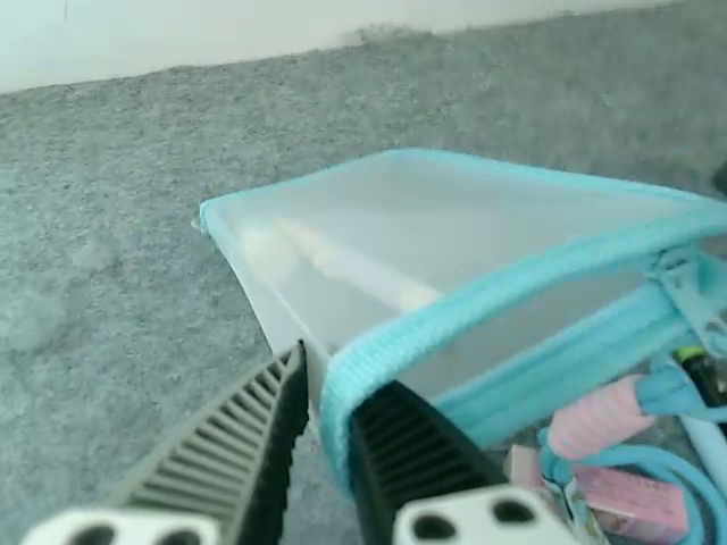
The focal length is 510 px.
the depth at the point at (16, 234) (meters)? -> approximately 0.303 m
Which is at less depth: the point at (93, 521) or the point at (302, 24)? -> the point at (93, 521)
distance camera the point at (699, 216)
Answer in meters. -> approximately 0.120 m
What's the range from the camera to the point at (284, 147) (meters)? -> approximately 0.341 m
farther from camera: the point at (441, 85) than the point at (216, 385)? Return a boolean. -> true
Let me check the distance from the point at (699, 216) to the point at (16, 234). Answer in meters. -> approximately 0.337 m
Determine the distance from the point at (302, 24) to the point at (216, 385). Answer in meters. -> approximately 0.297 m
